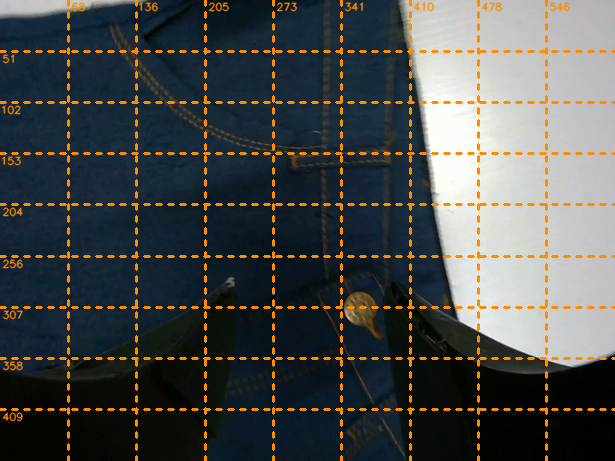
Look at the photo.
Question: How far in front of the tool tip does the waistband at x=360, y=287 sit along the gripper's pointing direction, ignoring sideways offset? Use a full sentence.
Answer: Along where the gripper points, the separation between its tips and the waistband at x=360, y=287 is 1.9 inches.

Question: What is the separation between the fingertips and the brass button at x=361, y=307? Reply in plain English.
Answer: Distance from the fingertips to the brass button at x=361, y=307: 3.6 inches.

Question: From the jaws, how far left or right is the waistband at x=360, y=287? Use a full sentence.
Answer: Relative to the jaws, the side-to-side position of the waistband at x=360, y=287 is 1.3 inches to the right.

